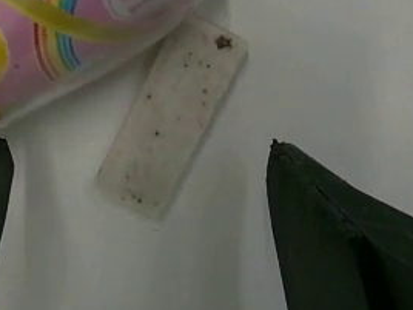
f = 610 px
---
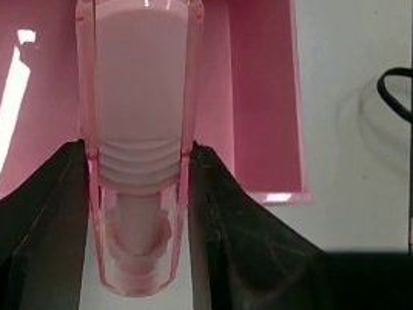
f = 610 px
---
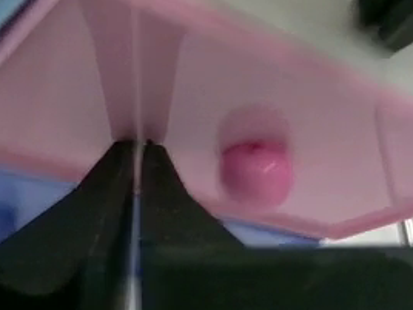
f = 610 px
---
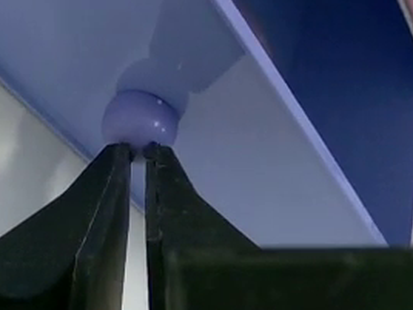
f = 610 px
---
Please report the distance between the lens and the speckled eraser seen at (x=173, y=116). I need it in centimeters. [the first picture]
Roughly 16.5 cm.

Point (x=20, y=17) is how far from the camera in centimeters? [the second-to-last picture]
Roughly 9.8 cm.

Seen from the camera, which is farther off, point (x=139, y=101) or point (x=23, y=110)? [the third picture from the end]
Point (x=23, y=110).

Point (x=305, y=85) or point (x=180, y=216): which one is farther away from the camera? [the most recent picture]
Point (x=305, y=85).

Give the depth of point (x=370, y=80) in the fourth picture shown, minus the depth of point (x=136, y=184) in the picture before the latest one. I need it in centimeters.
14.9 cm.

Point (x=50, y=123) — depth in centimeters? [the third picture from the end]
Roughly 28.8 cm.

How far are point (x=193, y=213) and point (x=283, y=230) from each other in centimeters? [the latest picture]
Roughly 8.5 cm.

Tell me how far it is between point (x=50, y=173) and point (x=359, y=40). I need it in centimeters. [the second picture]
Roughly 38.2 cm.

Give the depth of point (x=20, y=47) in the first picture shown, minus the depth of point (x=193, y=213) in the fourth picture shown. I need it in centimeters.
2.2 cm.

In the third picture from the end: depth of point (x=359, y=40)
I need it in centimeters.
Roughly 46.0 cm.

